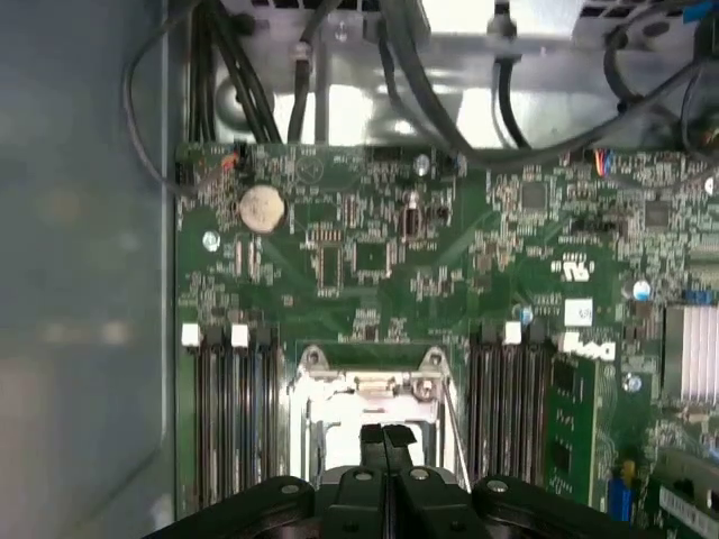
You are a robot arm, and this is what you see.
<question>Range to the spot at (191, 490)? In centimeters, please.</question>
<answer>The depth is 20.2 cm.</answer>
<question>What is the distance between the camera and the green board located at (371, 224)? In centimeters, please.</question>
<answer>20.2 cm.</answer>
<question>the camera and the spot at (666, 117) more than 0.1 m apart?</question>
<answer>yes</answer>
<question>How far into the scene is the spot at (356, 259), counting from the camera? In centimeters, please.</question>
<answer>20.2 cm.</answer>
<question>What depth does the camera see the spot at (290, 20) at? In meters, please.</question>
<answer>Roughly 0.210 m from the viewpoint.</answer>
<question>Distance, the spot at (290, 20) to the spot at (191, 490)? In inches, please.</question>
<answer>roughly 8.8 in</answer>
